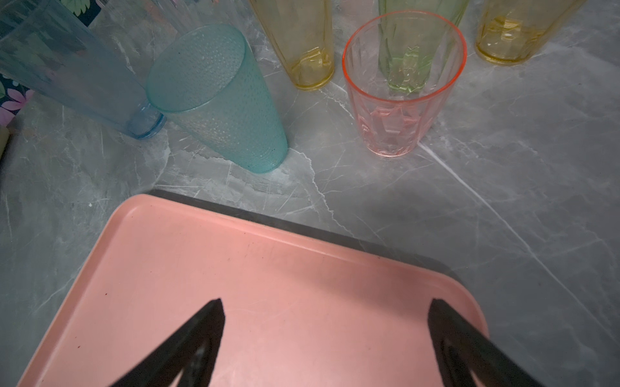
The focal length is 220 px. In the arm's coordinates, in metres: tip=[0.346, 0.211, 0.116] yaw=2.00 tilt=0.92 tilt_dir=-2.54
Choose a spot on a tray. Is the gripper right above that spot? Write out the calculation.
Tray: pixel (325, 307)
Spot straight below the gripper: (347, 303)
Offset right in the image ≈ -0.018 m
Offset up in the image ≈ -0.004 m
Image right, in the arm's axes = (cos(yaw), sin(yaw)) = (cos(2.00), sin(2.00)) = (-0.416, 0.909)
Image up, in the arm's axes = (-sin(yaw), cos(yaw)) = (-0.909, -0.416)
Move = offset right × image right + offset up × image up = -0.018 × (-0.416, 0.909) + (-0.004) × (-0.909, -0.416) = (0.011, -0.015) m
Goal = tip + move = (0.346, 0.211) + (0.011, -0.015) = (0.357, 0.196) m
Length of the move = √(0.011² + (-0.015)²) = 0.019 m
Lined up (within 0.02 m)? 0.019 < 0.02, so yes
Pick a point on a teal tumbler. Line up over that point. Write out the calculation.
Teal tumbler: pixel (227, 102)
Spot straight below the gripper: (347, 303)
Offset right in the image ≈ -0.063 m
Offset up in the image ≈ 0.116 m
Image right, in the arm's axes = (cos(yaw), sin(yaw)) = (cos(2.00), sin(2.00)) = (-0.416, 0.909)
Image up, in the arm's axes = (-sin(yaw), cos(yaw)) = (-0.909, -0.416)
Move = offset right × image right + offset up × image up = -0.063 × (-0.416, 0.909) + 0.116 × (-0.909, -0.416) = (-0.079, -0.106) m
Goal = tip + move = (0.346, 0.211) + (-0.079, -0.106) = (0.267, 0.105) m
Length of the move = √((-0.079)² + (-0.106)²) = 0.132 m
Lined up before moving (within 0.02 m)? 0.132 ≥ 0.02, so no
